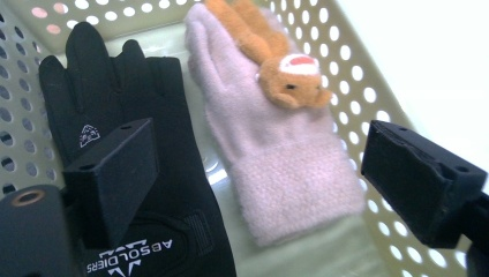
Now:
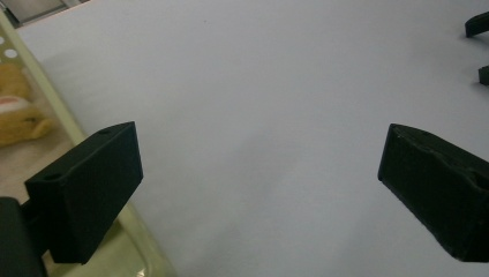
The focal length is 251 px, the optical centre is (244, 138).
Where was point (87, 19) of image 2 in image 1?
out of view
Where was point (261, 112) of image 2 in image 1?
[485, 139]
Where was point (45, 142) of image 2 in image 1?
[314, 113]
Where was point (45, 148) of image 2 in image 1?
[314, 119]
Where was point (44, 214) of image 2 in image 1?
on the gripper
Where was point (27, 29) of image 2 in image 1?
out of view
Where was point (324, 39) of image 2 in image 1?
out of view
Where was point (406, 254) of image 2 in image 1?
out of view
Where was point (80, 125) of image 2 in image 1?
hidden
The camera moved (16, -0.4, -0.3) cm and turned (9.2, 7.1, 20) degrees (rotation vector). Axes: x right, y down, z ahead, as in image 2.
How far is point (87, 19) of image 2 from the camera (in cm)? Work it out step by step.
Match in image 1: out of view, so can't triangulate
Estimated depth ~ 30.7 cm
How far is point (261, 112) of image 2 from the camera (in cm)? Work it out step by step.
Match in image 1: (485, 139)
Lens distortion: small
Without the rotation = (485, 139) rotated by (-9.2, -7.1, -20) degrees = (424, 108)
Shift in x = 424 - 261 = 163 px
Pixels from centre = 424 - 244 = 180 px
Depth = (focal length * move right - pixels from centre * move ahead) / shift = (251 * 16 - 180 * (-0.3)) / 163 = (4016 - (-54)) / 163 = 4070 / 163 = 25.0 cm
